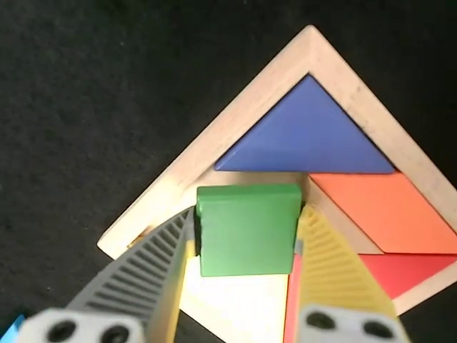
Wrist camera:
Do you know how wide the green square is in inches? Around 1.3in
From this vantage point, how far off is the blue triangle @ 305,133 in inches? Around 4.5in
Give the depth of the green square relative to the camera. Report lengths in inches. Around 4.5in
